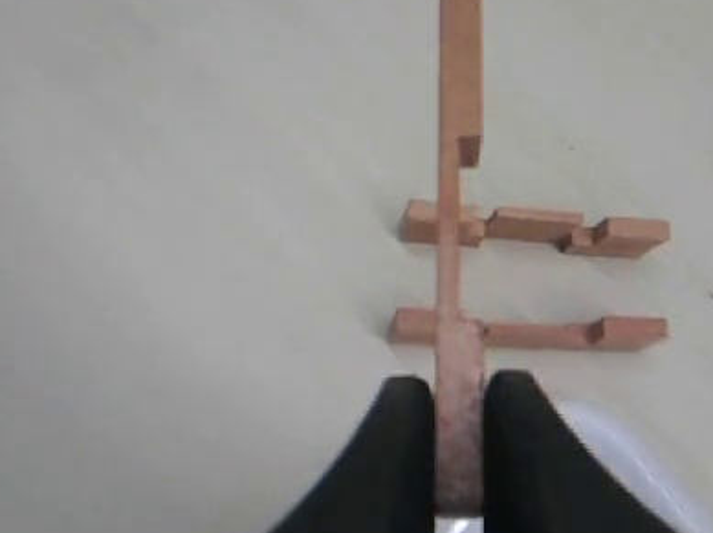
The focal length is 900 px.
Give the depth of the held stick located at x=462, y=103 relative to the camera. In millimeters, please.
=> 136
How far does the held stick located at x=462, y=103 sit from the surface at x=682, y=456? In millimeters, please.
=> 163
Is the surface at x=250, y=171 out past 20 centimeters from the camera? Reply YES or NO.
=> YES
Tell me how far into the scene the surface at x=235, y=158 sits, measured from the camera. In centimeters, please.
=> 26.8
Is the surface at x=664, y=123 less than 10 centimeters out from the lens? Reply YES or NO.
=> NO
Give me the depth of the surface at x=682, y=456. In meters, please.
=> 0.256
